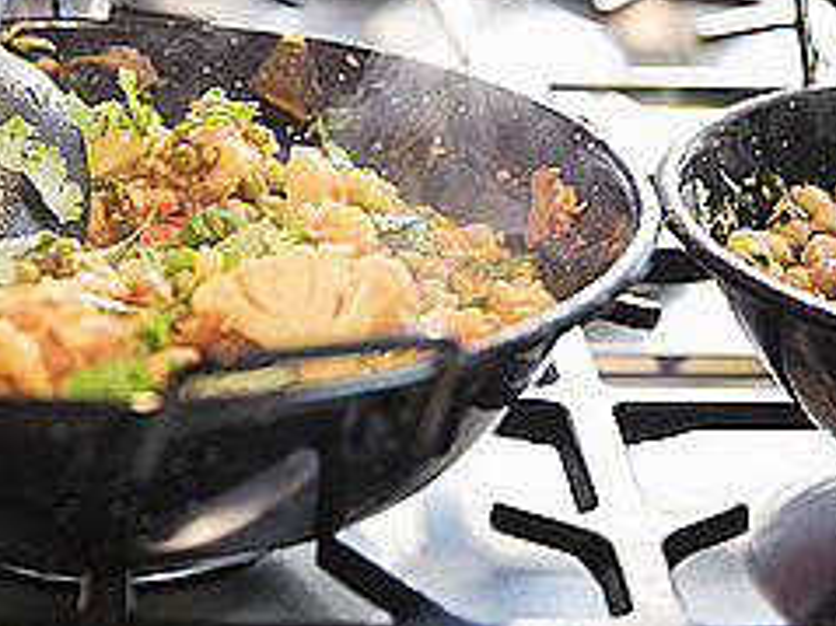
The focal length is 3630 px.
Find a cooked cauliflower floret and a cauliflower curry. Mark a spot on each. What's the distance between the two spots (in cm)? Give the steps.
Cooked cauliflower floret: pixel (306, 299), depth ≈ 89.8 cm
Cauliflower curry: pixel (96, 295), depth ≈ 92.1 cm
Offset across the image ≈ 5.4 cm
Depth offset = 92.1 − 89.8 = 2.3 cm
Total distance = √(offset across the image² + depth offset²) = √(5.4² + 2.3²) = 5.9 cm
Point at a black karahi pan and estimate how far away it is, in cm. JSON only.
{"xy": [96, 449], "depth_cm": 82.2}
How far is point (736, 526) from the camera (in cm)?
95.4
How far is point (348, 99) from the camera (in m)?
1.089
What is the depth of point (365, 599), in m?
0.913
